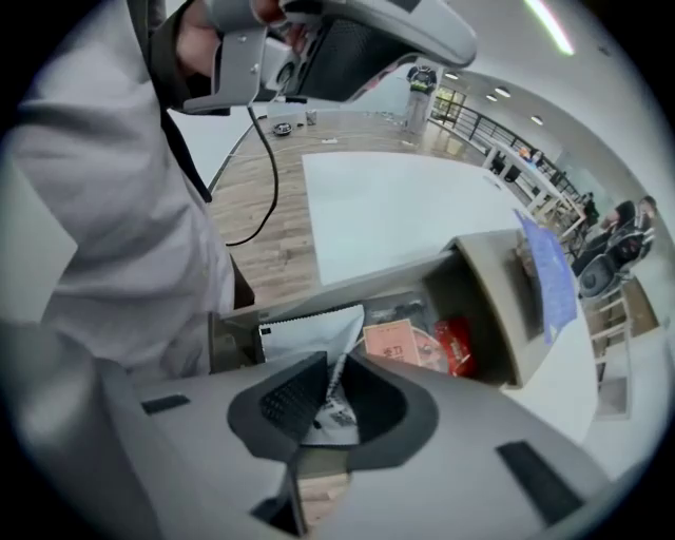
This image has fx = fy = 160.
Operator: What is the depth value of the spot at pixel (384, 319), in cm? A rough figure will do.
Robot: 13
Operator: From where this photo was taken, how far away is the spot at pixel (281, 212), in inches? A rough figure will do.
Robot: 50
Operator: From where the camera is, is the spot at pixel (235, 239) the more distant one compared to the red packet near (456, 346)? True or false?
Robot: true
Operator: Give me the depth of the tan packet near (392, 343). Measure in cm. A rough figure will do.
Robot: 12
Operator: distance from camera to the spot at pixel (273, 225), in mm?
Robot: 1192
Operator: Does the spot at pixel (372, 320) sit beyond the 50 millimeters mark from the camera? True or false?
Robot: true
